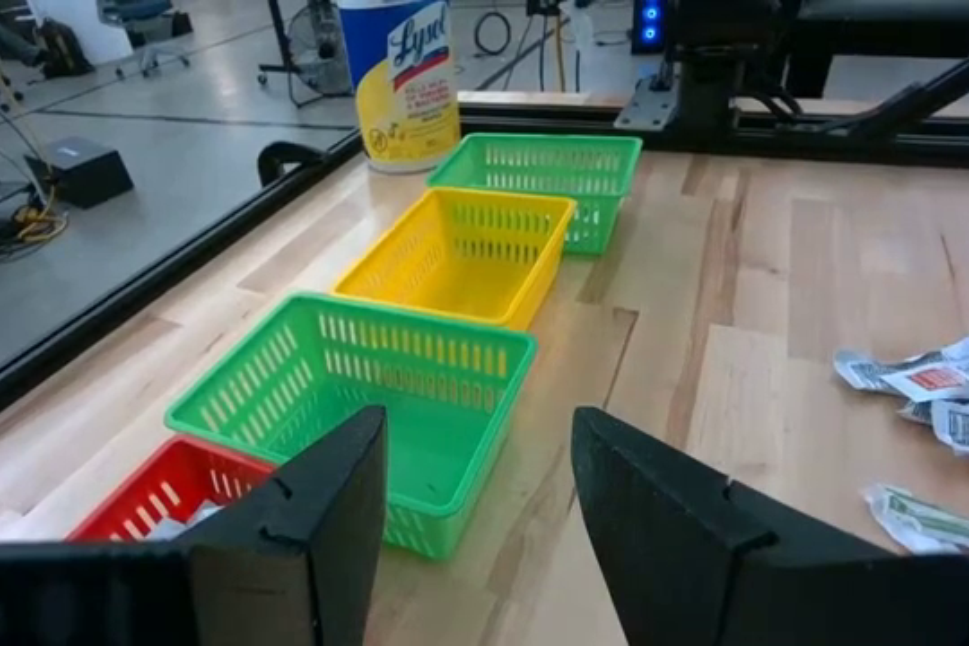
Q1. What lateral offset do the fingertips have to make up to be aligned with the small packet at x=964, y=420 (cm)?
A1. 24.1cm right

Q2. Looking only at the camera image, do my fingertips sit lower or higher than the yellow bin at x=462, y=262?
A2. lower

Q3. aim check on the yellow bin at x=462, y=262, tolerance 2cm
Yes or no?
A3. no

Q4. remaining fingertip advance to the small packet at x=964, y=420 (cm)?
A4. 14.3cm

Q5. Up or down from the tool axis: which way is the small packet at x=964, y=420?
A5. down

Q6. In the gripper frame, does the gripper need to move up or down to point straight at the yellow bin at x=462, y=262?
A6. down

